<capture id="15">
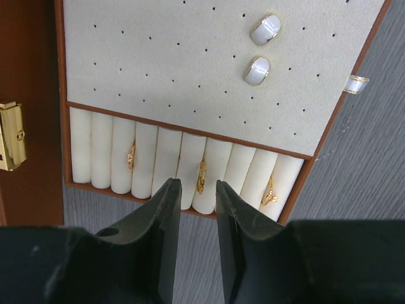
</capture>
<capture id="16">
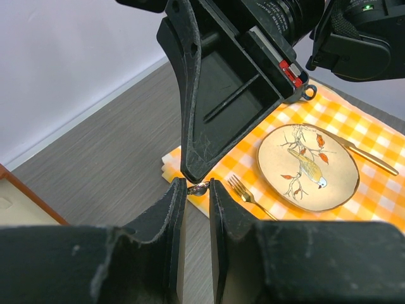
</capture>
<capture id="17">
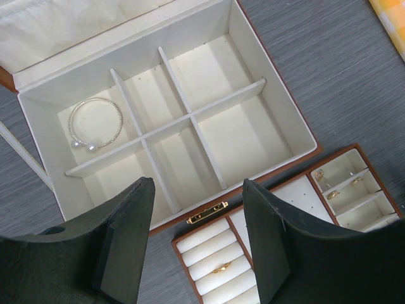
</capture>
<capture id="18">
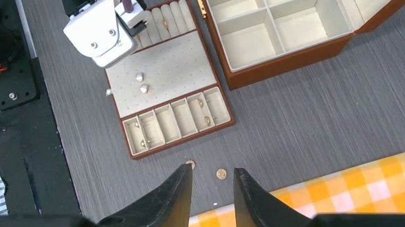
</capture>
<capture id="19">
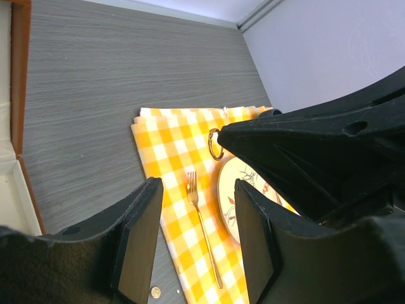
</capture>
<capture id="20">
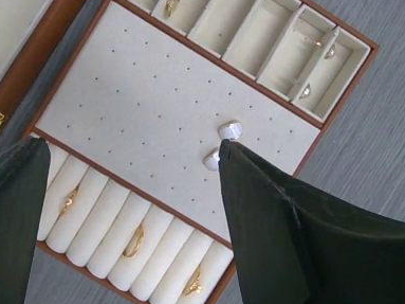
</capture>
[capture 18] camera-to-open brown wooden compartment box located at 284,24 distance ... 41 cm
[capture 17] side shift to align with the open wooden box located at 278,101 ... right by 8 cm
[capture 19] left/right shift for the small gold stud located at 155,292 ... left by 7 cm
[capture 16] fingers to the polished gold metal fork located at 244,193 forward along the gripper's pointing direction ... 16 cm
